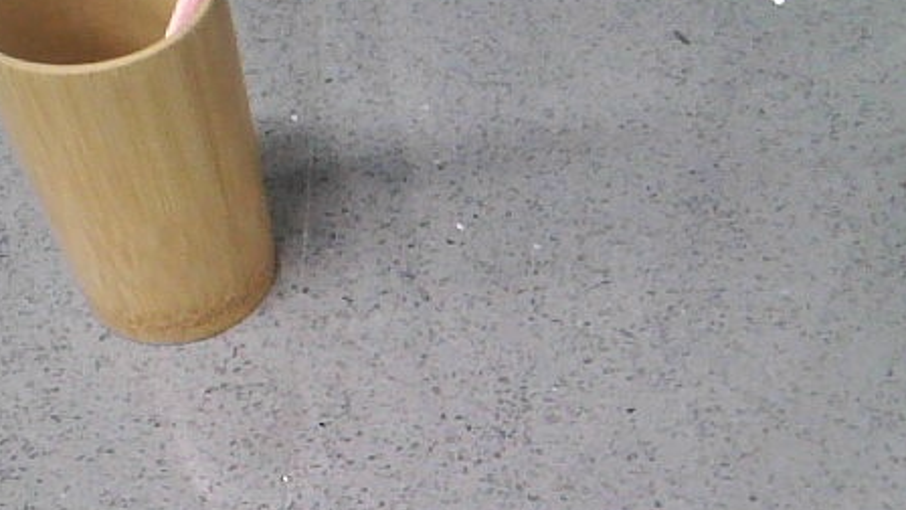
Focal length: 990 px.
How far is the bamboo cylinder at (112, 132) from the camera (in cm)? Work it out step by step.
True size: about 7.4 cm
Edge pixels: (26, 172), (241, 73)
Size in the image = sqrt((241 - 26)^2 + (172 - 73)^2) = 237 px
Distance = focal length * true size / size in the image = 990 * 7.4 / 237 = 30.9 cm
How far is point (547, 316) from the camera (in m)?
0.375
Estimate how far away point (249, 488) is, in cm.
34.2
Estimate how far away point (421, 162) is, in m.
0.427
